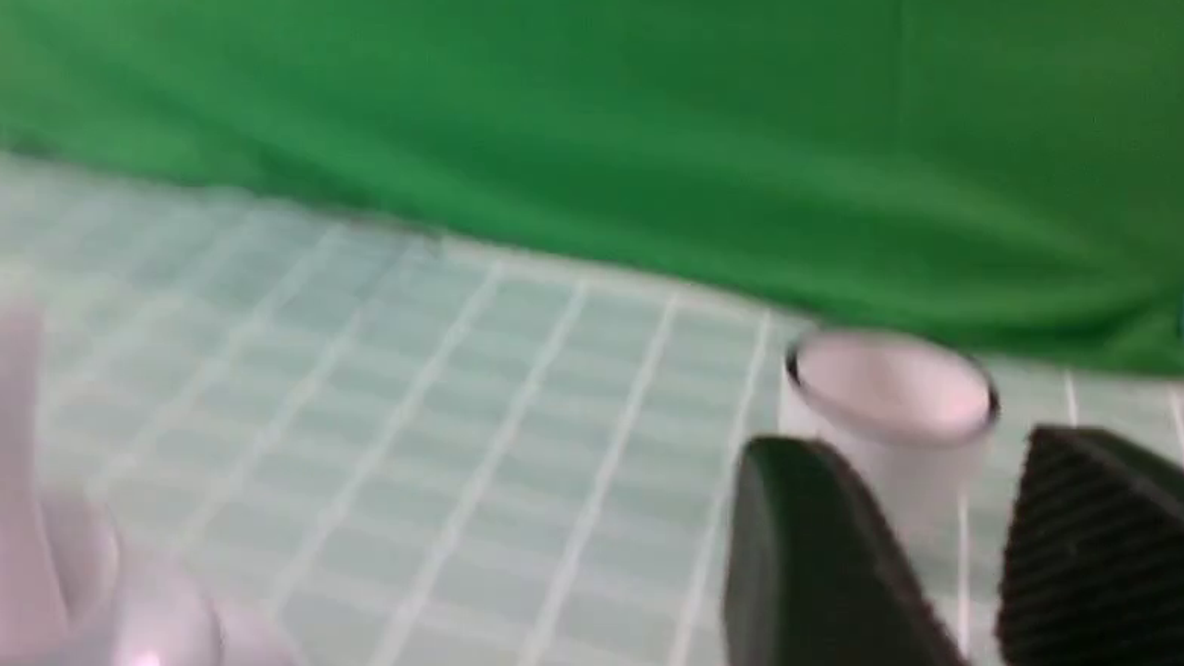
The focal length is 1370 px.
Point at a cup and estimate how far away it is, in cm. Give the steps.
Pixel: (888, 395)
Edge pixels: (811, 334), (970, 479)
Span in pixels = √((970 − 811)² + (479 − 334)²) = 215 px
Physical span ≈ 7.8 cm
Distance from the camera = focal length × physical span / span in pixels = 1370 × 7.8 / 215 = 49.7 cm
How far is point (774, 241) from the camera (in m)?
0.691
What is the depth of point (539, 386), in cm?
61.9
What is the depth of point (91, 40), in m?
0.798
